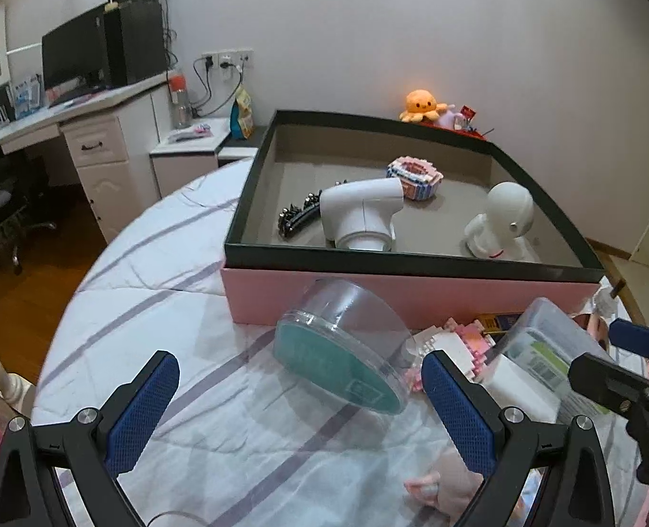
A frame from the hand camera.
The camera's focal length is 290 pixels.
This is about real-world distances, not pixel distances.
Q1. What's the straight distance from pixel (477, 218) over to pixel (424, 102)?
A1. Close to 107.9 cm.

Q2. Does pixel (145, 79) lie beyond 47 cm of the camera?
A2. yes

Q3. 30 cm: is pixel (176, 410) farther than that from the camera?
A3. no

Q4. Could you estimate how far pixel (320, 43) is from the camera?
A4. Maybe 102.2 cm.

